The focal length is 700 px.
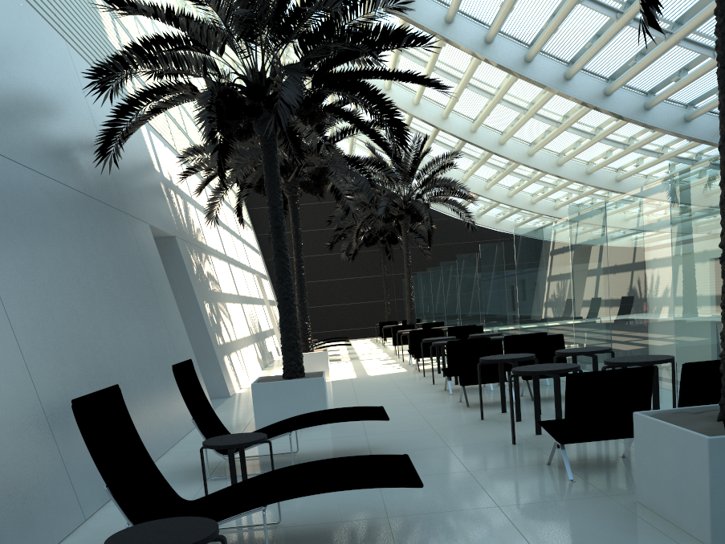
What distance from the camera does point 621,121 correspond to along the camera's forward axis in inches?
696

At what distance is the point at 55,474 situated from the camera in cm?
529

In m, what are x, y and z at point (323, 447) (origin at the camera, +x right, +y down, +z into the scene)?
(-0.44, 1.98, 7.76)

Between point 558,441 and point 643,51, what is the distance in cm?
1143

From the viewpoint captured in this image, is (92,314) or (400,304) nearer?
(92,314)

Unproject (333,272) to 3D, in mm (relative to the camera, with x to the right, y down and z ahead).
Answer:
(-1411, 36, 34721)

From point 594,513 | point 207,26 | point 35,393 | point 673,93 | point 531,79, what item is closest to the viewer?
point 594,513

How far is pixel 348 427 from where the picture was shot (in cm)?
898

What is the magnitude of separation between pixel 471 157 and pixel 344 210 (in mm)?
9341

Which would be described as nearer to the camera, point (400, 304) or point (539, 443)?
point (539, 443)

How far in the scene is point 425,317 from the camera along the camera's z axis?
26.6 metres

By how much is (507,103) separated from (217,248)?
338 inches

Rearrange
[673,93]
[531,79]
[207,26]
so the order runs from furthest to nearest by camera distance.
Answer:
[531,79]
[673,93]
[207,26]

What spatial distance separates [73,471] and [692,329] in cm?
579

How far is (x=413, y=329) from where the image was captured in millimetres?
21716

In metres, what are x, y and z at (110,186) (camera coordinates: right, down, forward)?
(-3.56, -1.17, 10.24)

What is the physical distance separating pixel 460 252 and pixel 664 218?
27.1m

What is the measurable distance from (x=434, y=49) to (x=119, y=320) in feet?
39.9

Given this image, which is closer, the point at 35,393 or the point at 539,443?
the point at 35,393

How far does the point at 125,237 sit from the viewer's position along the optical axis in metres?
10.1

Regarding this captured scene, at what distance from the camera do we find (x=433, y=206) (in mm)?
34575

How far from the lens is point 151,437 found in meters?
7.92

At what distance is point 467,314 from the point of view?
18078mm
